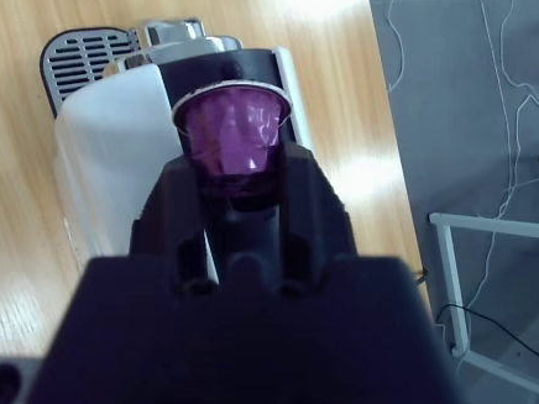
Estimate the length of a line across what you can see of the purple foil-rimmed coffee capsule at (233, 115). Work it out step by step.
True size ≈ 3.2 cm
Opposite edges: (218, 83), (262, 173)
Size in pixels = √((262 − 218)² + (173 − 83)²) = 100 px
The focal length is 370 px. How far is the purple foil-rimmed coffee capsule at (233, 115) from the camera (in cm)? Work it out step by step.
Distance from the camera = focal length × true size ÷ size in pixels = 370 × 3.2 ÷ 100 = 11.8 cm
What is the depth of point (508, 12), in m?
2.065
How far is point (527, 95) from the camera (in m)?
2.154
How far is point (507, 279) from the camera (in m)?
1.926
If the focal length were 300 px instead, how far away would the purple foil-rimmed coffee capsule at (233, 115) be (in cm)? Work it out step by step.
Distance from the camera = focal length × true size ÷ size in pixels = 300 × 3.2 ÷ 100 = 9.6 cm
